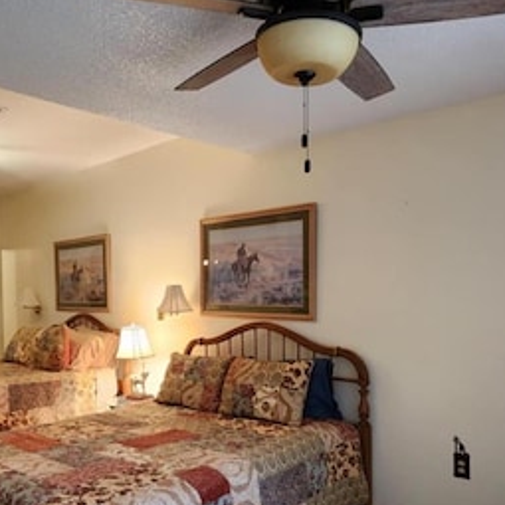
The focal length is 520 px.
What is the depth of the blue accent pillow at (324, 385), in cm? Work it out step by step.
Endpoints: (323, 358), (323, 420)
Physical size: about 38.1 cm
Size in the image = 420 - 358 = 62 px
Depth = focal length * physical size / size in the image = 520 * 38.1 / 62 = 319.5 cm
